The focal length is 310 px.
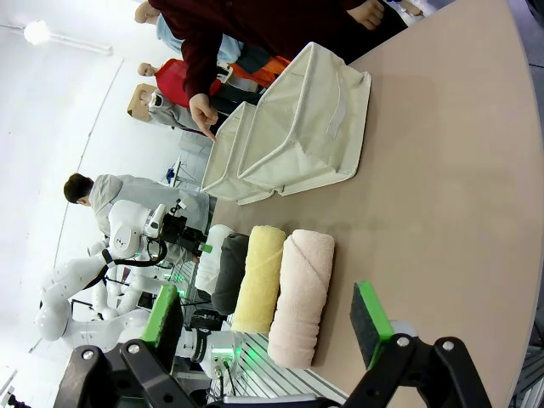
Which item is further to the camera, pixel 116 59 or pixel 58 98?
pixel 116 59

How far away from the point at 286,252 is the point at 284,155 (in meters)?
0.154

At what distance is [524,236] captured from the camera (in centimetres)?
22.2

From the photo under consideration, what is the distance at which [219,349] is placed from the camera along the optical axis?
1.005 m

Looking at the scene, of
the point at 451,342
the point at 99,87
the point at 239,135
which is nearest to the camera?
the point at 451,342

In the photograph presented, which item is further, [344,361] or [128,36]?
[128,36]

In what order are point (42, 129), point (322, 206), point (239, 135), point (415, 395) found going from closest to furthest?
point (415, 395)
point (322, 206)
point (239, 135)
point (42, 129)

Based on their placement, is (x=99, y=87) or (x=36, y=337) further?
(x=99, y=87)

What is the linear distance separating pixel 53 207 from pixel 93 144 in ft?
3.817

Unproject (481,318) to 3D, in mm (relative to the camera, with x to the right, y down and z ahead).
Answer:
(206, 106, 241)

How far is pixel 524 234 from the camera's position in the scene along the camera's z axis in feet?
0.733

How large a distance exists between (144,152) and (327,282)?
476.9cm

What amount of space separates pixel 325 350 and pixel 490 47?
494mm

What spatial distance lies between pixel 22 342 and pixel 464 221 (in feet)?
16.261

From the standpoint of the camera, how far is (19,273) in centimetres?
337.6

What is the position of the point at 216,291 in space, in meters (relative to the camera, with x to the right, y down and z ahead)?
(-0.142, 0.204, 0.748)

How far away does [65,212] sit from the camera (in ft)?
12.680

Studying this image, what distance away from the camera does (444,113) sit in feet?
1.148

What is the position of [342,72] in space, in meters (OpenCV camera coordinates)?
(0.127, -0.253, 0.518)

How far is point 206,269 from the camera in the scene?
0.921m

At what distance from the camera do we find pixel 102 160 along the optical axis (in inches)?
167.23

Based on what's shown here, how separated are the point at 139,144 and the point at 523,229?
507.2cm

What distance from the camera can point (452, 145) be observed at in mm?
330
